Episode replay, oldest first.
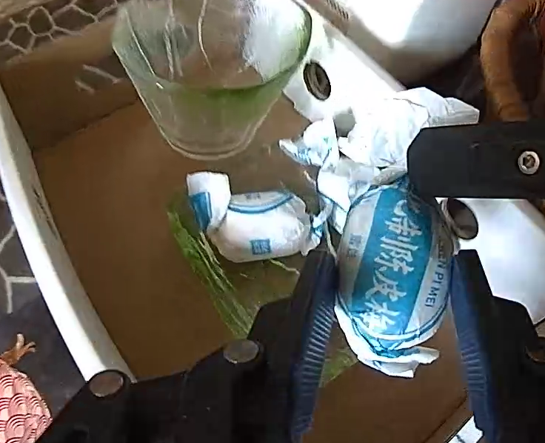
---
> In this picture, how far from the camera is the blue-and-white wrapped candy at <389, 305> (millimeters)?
113mm
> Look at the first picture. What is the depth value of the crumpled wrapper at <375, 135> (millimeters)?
155mm
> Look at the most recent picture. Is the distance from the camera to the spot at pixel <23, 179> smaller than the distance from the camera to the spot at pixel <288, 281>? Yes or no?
yes
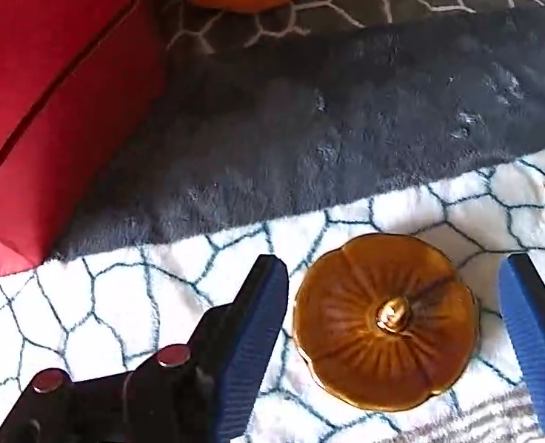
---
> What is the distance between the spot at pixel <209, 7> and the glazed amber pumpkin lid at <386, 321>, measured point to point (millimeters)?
173mm
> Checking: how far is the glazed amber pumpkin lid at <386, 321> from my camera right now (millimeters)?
147mm
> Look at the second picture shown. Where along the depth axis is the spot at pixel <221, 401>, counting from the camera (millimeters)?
80mm
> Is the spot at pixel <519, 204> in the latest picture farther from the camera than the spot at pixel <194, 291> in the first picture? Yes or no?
no
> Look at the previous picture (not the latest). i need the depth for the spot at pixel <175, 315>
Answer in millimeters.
207mm
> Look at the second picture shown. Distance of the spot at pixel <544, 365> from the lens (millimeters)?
76mm
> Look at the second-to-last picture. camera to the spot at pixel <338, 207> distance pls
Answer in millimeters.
208mm
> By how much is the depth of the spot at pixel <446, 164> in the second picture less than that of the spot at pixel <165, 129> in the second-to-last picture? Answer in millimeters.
46mm
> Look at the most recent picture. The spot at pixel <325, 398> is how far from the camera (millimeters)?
158mm
